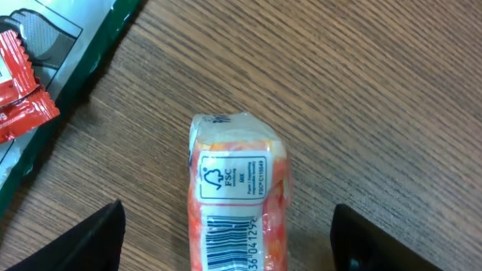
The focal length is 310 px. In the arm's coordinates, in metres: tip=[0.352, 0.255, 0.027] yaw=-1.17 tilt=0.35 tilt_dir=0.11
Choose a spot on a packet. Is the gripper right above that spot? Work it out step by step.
Packet: at (240, 174)
Where the gripper would land: (227, 218)
Gap right in the image: about 0.001 m
Gap up in the image: about 0.020 m
Image right, in the arm's axes = (cos(yaw), sin(yaw)) = (cos(-1.17), sin(-1.17)) = (0.390, -0.921)
Image up, in the arm's axes = (-sin(yaw), cos(yaw)) = (0.921, 0.390)
Move = gap right * image right + gap up * image up = 0.001 * (0.390, -0.921) + 0.020 * (0.921, 0.390) = (0.019, 0.007) m
Target = tip + move = (0.352, 0.255) + (0.019, 0.007) = (0.371, 0.262) m
Length of the move = sqrt(0.019^2 + 0.007^2) = 0.02025 m
Lined up (within 0.02 m)? 0.02025 >= 0.02, so no
